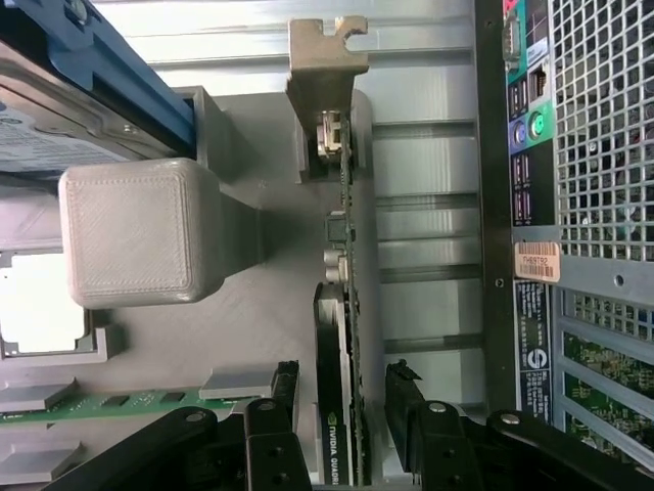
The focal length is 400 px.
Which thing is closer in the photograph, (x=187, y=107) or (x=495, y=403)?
(x=187, y=107)

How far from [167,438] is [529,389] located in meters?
0.192

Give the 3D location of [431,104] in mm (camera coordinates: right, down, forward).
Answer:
(58, -80, 221)

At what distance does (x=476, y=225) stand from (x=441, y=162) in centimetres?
4.0

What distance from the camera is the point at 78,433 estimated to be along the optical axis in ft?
0.709

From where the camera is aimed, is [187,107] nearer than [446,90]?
Yes

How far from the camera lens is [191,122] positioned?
0.174m

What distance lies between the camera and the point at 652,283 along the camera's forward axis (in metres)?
0.122

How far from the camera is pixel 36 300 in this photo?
0.656ft

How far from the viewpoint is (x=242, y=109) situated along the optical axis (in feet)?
0.710

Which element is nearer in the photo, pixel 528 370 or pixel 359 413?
pixel 359 413

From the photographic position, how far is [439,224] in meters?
0.224

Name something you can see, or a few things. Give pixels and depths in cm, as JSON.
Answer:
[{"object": "grey tray post", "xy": [133, 230], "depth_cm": 7.7}, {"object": "gpu", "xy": [337, 327], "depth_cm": 14.4}]

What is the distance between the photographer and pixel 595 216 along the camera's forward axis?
5.78 inches

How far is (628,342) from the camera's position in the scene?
15.4cm

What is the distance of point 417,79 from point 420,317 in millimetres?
132

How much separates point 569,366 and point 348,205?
14.7cm

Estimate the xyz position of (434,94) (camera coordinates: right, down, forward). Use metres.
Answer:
(0.060, -0.086, 0.221)
